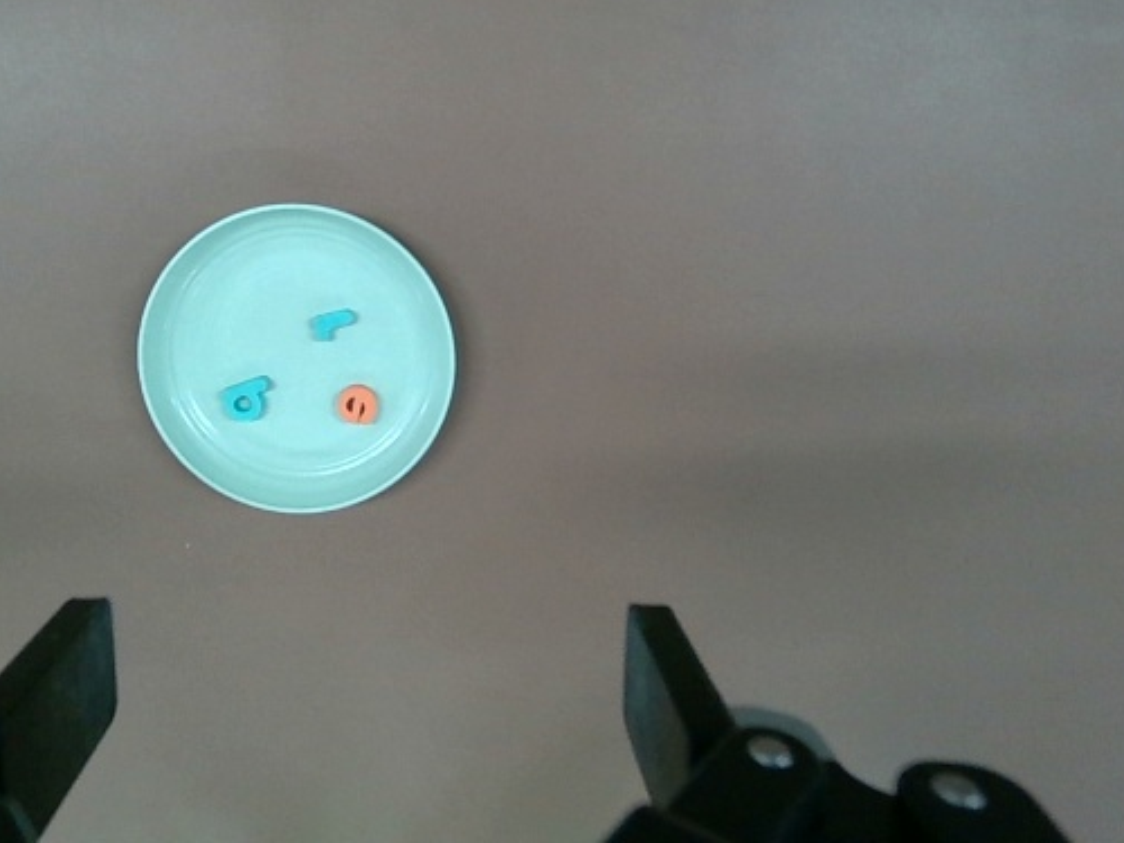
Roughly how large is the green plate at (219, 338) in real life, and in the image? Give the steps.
Real size ≈ 20.1 cm
Edges: (138, 359), (457, 359)
Size in the image = 457 - 138 = 319 px
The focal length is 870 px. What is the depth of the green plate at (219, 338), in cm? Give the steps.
Depth = focal length × real size / size in the image = 870 × 20.1 / 319 = 54.8 cm
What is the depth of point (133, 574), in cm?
59.8
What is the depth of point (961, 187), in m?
0.548
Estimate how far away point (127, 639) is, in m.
0.606
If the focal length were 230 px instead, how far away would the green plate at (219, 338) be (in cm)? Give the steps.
Depth = focal length × real size / size in the image = 230 × 20.1 / 319 = 14.5 cm
